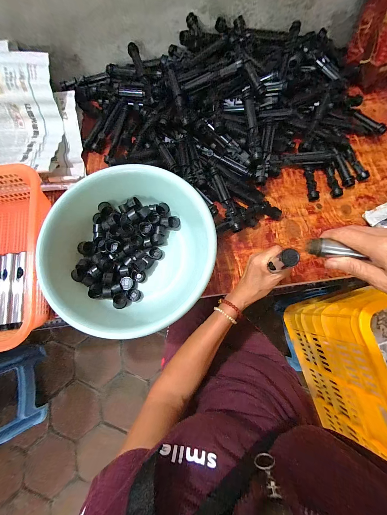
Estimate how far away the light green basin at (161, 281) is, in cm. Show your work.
Edge pixels: (36, 252), (217, 252)
Real span: about 34.8 cm
Span in pixels = 217 - 36 = 181 px
Focal length: about 200 px
Depth = focal length * real span / span in pixels = 200 * 34.8 / 181 = 38.5 cm
